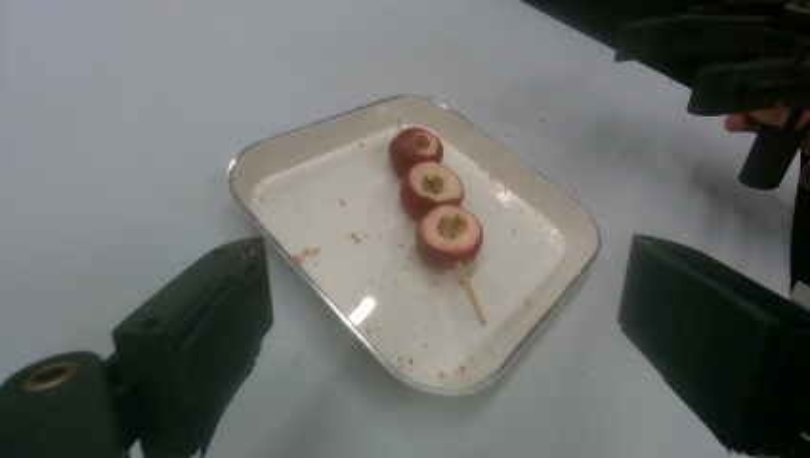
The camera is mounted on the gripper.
Edge to edge, the fruit near column 430, row 186 spans 3.2 centimeters.
The tray is at a depth of 21.6 centimeters.
The fruit near column 430, row 186 appears at a camera distance of 21.9 centimeters.
